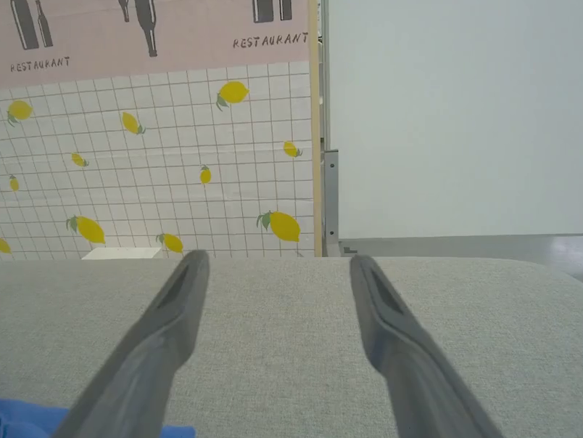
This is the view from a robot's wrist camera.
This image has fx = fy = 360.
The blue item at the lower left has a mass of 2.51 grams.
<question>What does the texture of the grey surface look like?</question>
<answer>It has a fine, speckled texture like woven fabric or carpet.</answer>
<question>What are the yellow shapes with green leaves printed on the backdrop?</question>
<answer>Lemons</answer>
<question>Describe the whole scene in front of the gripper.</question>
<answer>Two dark gripper fingers reach over a grey, fabric-like surface, with a bit of something blue at the lower left. Behind it, on the left, is a grid-patterned backdrop with yellow fruit under a pinkish band, and on the right is a plain white panel or wall.</answer>
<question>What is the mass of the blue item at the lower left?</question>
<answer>The blue item has a mass of 2.51 grams.</answer>
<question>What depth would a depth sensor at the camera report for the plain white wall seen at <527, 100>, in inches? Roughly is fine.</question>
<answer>About 40 inches</answer>
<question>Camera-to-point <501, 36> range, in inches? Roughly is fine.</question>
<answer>About 38 inches</answer>
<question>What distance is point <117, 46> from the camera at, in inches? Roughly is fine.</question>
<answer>About 34 inches</answer>
